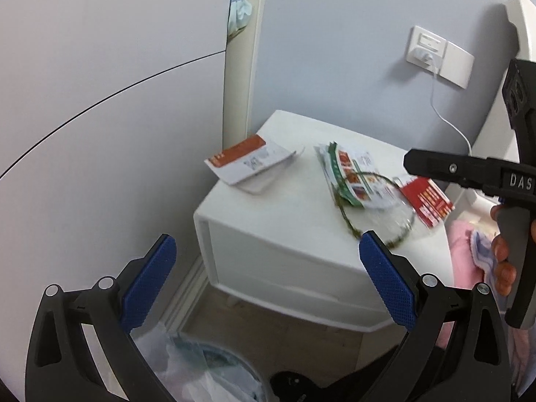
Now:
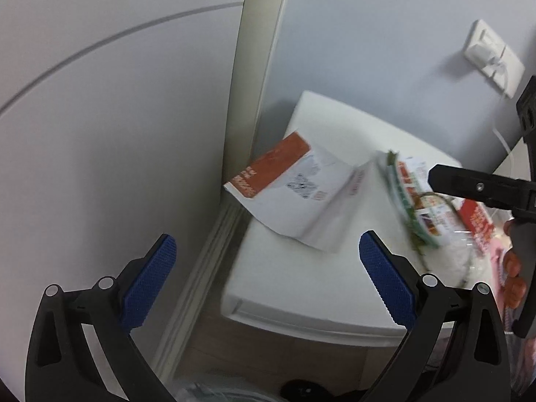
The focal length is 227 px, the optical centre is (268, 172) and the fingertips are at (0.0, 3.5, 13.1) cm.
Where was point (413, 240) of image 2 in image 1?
[339, 200]
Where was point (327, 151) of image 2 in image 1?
[278, 145]
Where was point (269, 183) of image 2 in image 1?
[232, 161]
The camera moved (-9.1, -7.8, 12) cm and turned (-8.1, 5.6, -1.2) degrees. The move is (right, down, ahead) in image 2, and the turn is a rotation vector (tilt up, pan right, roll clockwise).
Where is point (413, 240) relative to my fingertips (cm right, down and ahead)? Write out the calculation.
Match in image 1: (339, 200)
Lens distortion: too large to triangulate
Estimated depth ≈ 20.6 cm
Right of the camera ≈ 16.0 cm
Down from the camera ≈ 7.5 cm
Offset = (right, down, depth) − fingertips = (16.0, 7.5, 20.6) − (0.0, 3.5, 13.1) = (16.0, 4.0, 7.5) cm
Between the fingers? no
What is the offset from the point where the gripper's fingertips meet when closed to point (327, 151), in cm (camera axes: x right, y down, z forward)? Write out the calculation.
Match in image 1: (278, 145)
Lens distortion: small
With the camera's turn undone = (278, 145) rotated by (8.1, -5.6, 1.2) degrees = (257, 112)
Disparity in x = 257 − 327 = -70 px
Pixels from centre = 257 − 268 = -11 px
Depth = (focal length × move right − pixels from centre × move ahead) / disparity = (227 × (-9.1) − (-11) × 12) / (-70) = (-2065.7 − (-132)) / (-70) = -1933.7 / (-70) = 27.6 cm
Right of the camera = (x − centre x) × depth / focal length = (327 − 268) × 27.6 / 227 = 7.2 cm
Down from the camera = (y − centre y) × depth / focal length = (151 − 172) × 27.6 / 227 = -2.6 cm
Offset = (right, down, depth) − fingertips = (7.2, -2.6, 27.6) − (0.0, 3.5, 13.1) = (7.2, -6.1, 14.5) cm
Between the fingers? no
